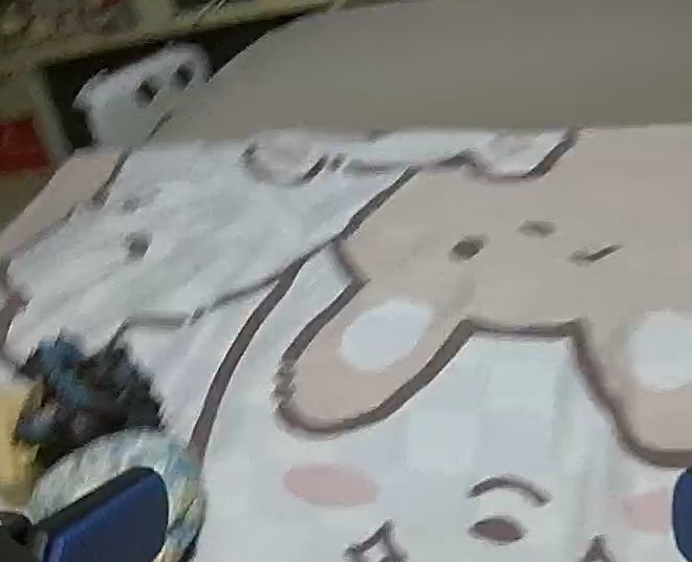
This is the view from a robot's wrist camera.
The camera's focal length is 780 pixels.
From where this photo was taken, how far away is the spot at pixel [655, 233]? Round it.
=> approximately 48 cm
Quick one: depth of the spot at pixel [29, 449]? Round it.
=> approximately 41 cm
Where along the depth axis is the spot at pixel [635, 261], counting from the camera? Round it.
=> approximately 46 cm
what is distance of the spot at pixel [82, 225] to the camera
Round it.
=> approximately 68 cm
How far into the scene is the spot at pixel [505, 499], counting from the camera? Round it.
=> approximately 34 cm
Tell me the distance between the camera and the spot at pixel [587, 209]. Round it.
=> approximately 53 cm
